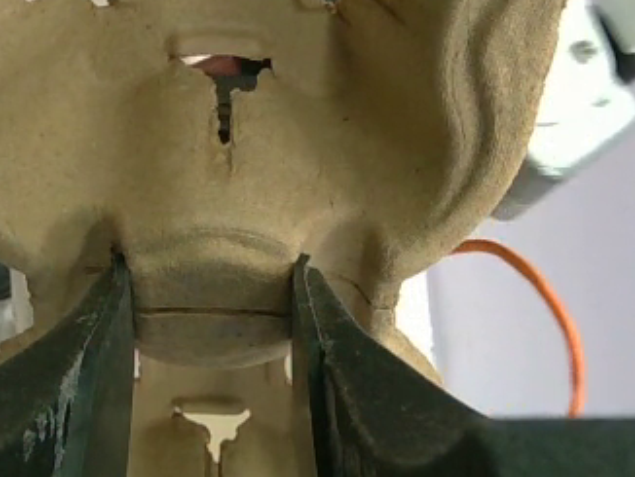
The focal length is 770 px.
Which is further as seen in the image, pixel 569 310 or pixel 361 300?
pixel 569 310

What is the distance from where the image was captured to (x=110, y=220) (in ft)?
0.460

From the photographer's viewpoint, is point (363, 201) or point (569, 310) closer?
point (363, 201)

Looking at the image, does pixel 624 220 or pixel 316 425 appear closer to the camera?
pixel 316 425

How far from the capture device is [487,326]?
2.481 feet

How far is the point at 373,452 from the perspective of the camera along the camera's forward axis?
65mm

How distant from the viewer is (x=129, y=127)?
14.5cm

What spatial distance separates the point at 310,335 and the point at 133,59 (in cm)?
6.9

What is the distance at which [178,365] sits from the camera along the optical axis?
0.505 ft

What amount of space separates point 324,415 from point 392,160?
61mm

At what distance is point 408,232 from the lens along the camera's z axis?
13.9 centimetres

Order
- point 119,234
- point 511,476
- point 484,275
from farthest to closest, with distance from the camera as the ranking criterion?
point 484,275 → point 119,234 → point 511,476

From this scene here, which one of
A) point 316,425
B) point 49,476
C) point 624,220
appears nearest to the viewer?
point 49,476

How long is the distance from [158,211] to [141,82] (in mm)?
27

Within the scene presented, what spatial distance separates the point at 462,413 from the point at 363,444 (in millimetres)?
18

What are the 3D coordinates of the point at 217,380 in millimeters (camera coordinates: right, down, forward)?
(-23, 32, 177)

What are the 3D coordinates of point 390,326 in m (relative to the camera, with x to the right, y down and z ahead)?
(0.014, 0.017, 0.154)

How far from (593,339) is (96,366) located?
0.634 m

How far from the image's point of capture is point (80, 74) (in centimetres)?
14.0

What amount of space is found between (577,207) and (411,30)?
603mm

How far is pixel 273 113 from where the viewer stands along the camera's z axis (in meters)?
0.149

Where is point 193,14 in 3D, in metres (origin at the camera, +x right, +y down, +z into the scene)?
(-0.024, -0.043, 0.144)

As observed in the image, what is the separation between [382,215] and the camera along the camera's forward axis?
0.467 feet
